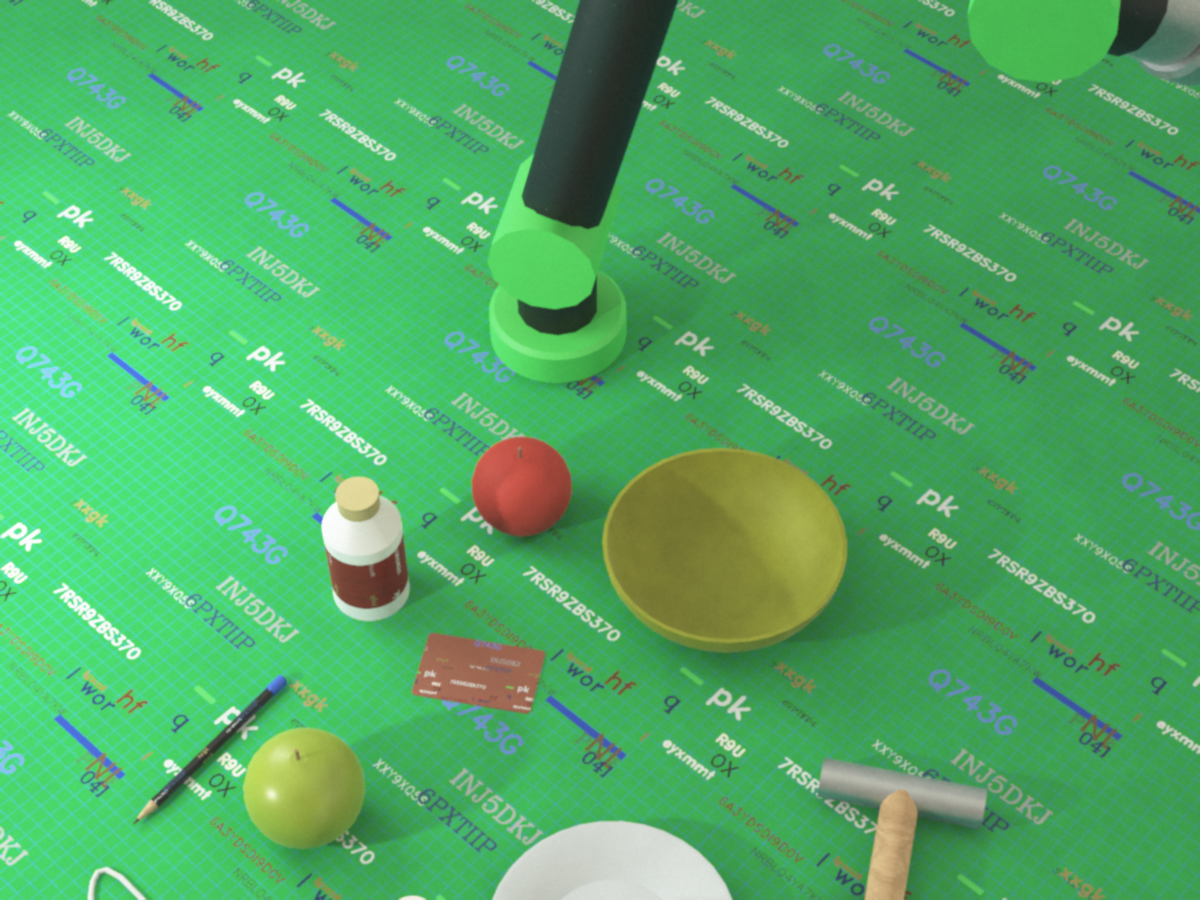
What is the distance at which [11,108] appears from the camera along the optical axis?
190.2 centimetres

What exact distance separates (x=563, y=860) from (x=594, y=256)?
1.500 feet

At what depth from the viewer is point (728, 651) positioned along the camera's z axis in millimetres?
1480

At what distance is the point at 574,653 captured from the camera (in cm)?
152.1

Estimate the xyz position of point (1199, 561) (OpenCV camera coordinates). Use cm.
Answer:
(44.3, 8.2, 157.0)

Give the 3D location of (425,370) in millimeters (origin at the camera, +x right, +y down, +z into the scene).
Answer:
(-139, -63, 1697)

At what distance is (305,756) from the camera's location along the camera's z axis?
1.382 meters

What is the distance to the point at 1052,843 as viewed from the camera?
1420mm

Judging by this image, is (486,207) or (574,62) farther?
(486,207)

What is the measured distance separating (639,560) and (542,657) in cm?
10.5

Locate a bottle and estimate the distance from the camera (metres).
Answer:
(365, 551), 1.480 metres

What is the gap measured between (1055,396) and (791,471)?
0.252 metres

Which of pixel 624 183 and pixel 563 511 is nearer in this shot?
pixel 563 511

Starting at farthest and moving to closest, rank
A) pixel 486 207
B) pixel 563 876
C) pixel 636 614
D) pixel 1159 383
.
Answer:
pixel 486 207 > pixel 1159 383 > pixel 636 614 > pixel 563 876

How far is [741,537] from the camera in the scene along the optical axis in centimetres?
158.1

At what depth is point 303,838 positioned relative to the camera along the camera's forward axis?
1382mm

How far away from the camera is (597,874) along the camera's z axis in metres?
1.401

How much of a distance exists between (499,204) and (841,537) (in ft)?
1.570

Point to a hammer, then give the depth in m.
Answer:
(898, 814), 1.406 m
